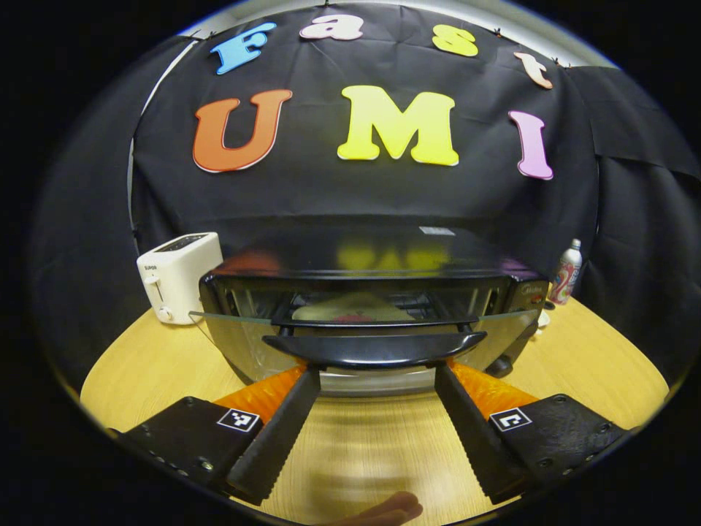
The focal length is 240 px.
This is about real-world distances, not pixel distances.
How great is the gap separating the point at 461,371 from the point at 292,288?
5.20 inches

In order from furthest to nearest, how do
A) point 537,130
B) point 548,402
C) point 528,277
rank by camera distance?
point 537,130
point 528,277
point 548,402

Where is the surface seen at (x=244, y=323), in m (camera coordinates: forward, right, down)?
(0.132, -0.068, 0.042)

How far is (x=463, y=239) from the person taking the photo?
284 millimetres

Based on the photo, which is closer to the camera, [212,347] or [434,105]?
[212,347]

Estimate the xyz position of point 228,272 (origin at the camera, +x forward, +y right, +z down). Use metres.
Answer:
(0.175, -0.102, 0.009)

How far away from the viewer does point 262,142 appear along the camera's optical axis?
520 mm

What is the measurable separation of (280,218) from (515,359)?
59.2 centimetres

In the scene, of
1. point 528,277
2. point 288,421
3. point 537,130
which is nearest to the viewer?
point 288,421

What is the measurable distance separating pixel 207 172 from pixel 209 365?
0.56 meters

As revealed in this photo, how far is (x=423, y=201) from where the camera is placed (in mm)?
577

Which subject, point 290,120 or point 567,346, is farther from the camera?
point 290,120

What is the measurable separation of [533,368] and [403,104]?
2.497ft

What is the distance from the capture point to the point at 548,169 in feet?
1.63

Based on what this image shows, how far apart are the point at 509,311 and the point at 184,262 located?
47.2 centimetres

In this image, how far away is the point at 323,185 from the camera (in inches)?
22.19

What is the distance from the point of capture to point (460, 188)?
563 millimetres

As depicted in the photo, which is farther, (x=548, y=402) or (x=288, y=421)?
(x=288, y=421)

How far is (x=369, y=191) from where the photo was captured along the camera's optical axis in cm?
57.2

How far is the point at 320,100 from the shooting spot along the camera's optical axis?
494 mm

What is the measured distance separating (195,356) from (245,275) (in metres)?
0.26

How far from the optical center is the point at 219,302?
0.586ft

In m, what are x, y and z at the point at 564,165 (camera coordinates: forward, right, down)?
(0.478, 0.720, -0.400)
